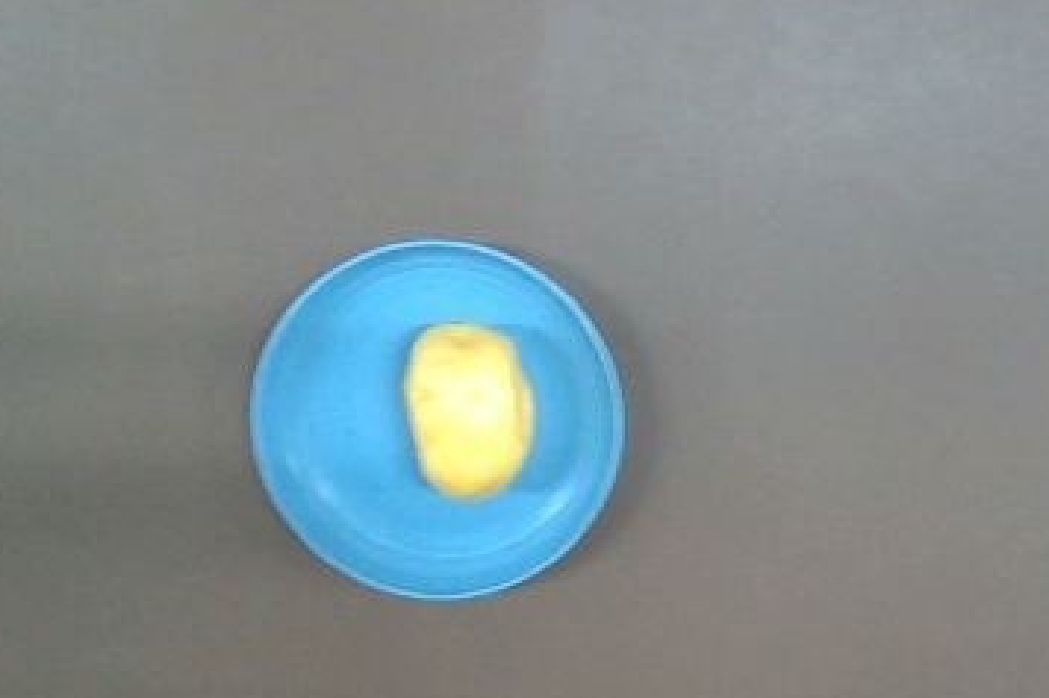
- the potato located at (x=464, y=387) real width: 2.5 in
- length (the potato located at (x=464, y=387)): 3.6 in
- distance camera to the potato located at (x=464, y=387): 23.1 in
